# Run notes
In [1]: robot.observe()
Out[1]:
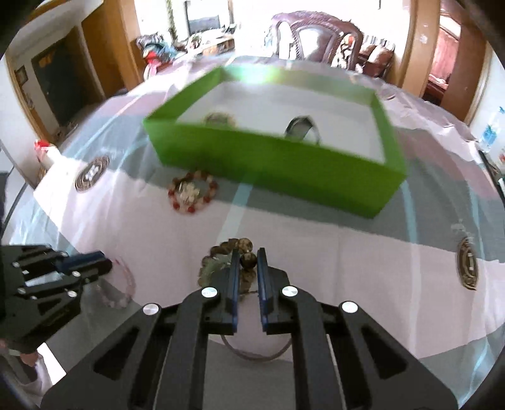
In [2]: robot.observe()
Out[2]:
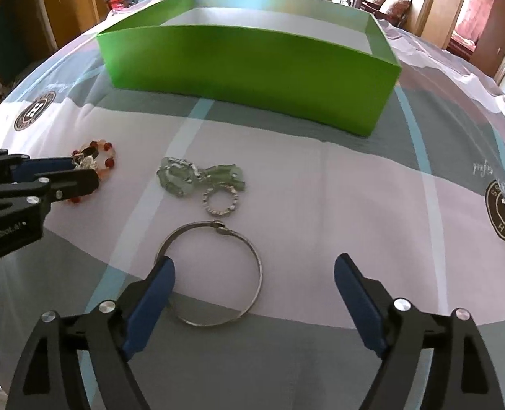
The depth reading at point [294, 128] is 18 centimeters.
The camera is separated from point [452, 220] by 14 centimeters.
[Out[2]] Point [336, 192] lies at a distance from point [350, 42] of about 24 centimeters.
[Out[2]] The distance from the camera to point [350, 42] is 24 centimeters.
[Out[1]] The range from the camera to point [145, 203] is 21 centimeters.
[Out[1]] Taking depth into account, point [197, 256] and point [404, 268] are 21 centimeters apart.
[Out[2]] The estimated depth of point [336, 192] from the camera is 15 centimeters.
